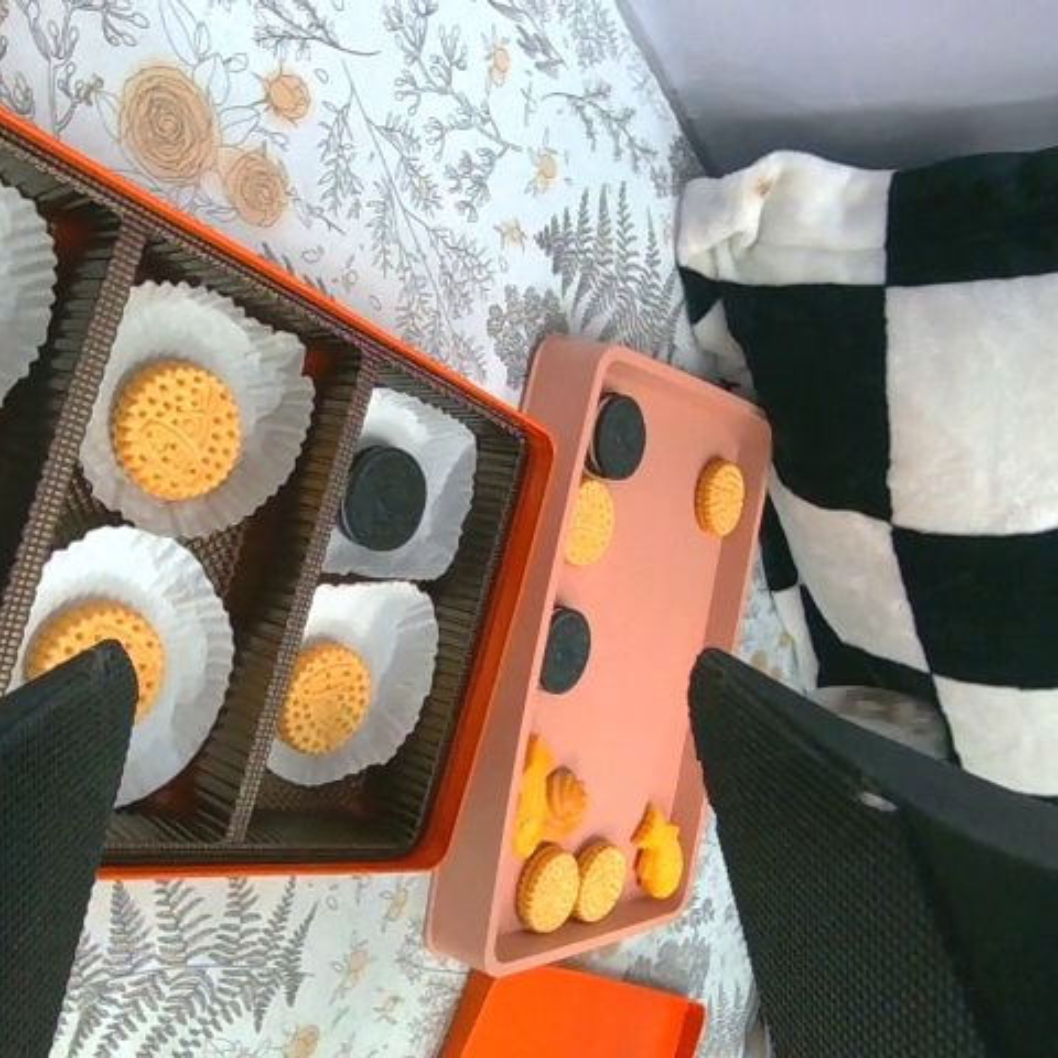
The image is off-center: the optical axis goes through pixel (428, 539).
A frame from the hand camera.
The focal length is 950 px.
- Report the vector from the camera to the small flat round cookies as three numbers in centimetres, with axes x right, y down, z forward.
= (-8.9, -3.9, 33.3)
